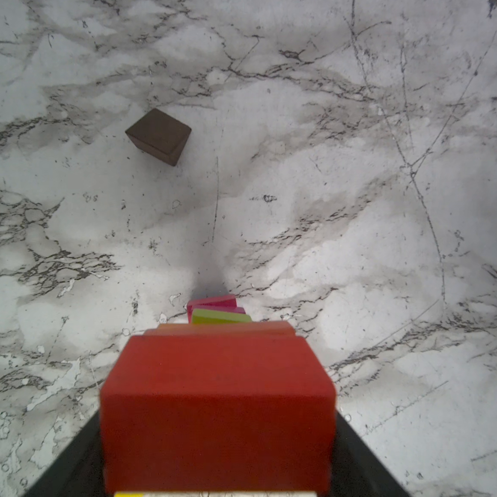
[request] Would an on-camera flash light the dark brown block at pixel (157, 135) less strongly than the red block at pixel (217, 374)?
[reply] yes
[request] If the dark brown block at pixel (157, 135) and the red block at pixel (217, 374) were towed in a line straight toward the camera, would the dark brown block at pixel (157, 135) be in front?
[reply] no
